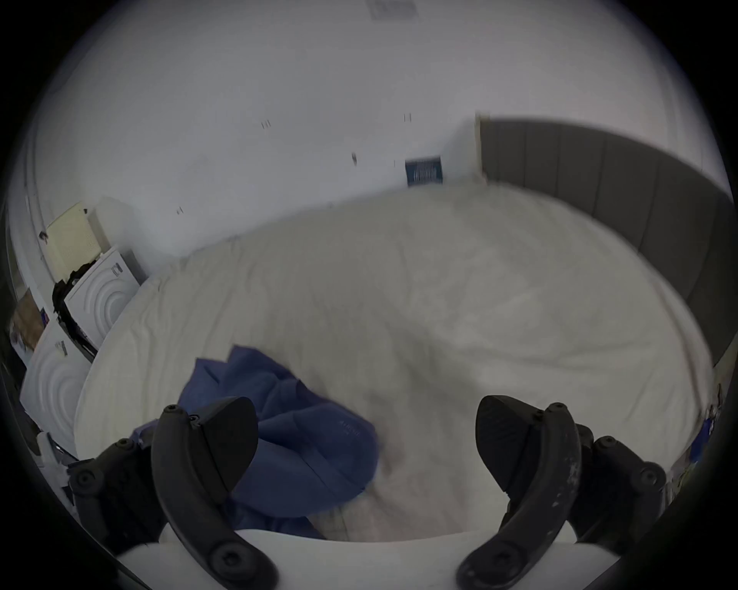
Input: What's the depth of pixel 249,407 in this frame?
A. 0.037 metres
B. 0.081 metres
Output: B
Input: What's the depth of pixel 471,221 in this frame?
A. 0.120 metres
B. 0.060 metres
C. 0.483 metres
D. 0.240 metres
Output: C
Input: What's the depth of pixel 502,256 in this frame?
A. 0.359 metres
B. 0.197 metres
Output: A
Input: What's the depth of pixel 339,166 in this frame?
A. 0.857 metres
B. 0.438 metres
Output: A
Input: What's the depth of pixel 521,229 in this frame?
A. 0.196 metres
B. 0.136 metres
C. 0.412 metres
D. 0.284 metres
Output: C
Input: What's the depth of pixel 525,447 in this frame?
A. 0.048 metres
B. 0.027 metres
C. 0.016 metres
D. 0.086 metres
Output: A
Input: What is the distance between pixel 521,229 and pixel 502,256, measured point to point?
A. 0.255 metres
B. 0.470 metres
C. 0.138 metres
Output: C
